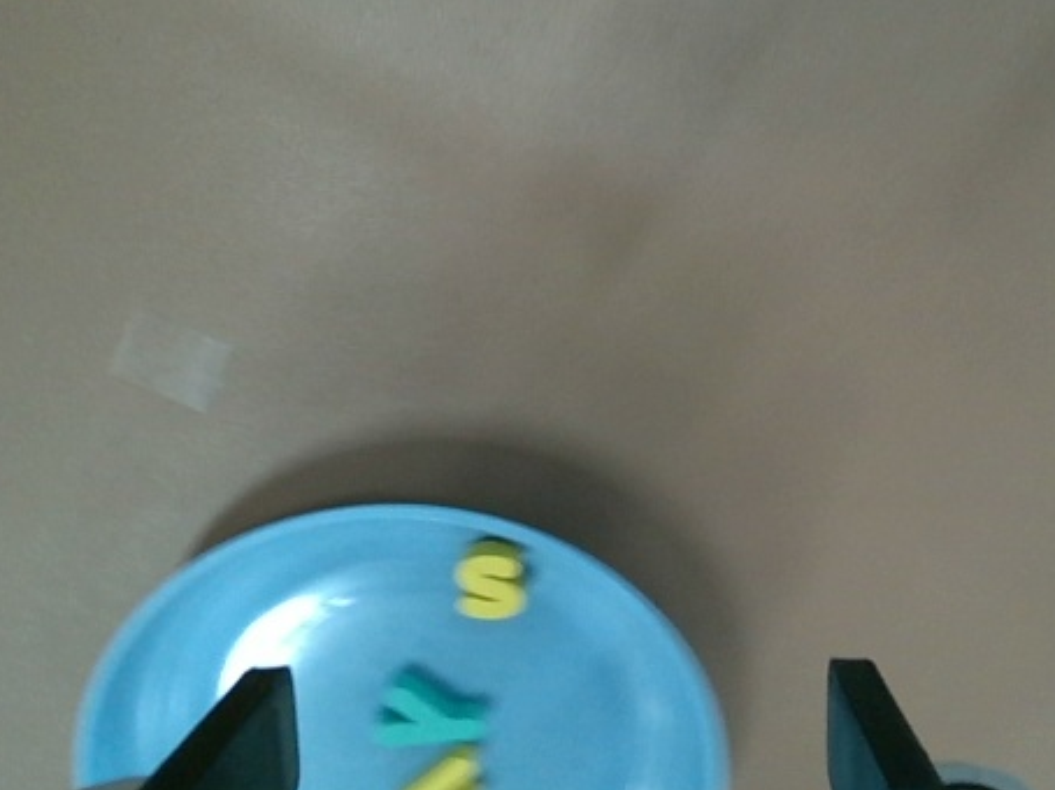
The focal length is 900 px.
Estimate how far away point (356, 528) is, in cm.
26.8
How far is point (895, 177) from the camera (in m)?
0.26
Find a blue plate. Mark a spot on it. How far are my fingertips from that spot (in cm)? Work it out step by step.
Where the fingertips would meet: at (566, 680), depth ≈ 16.4 cm
Blue plate: at (603, 760), depth ≈ 30.3 cm
Forward = object depth - fingertip depth = 30.3 - 16.4 = 13.9 cm
Right of the fingertips ≈ 0.4 cm
Down from the fingertips ≈ 8.0 cm
Total distance = sqrt(forward^2 + right^2 + down^2) = sqrt(13.9^2 + 0.4^2 + 8.0^2) = 16.0 cm
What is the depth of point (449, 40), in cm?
24.5
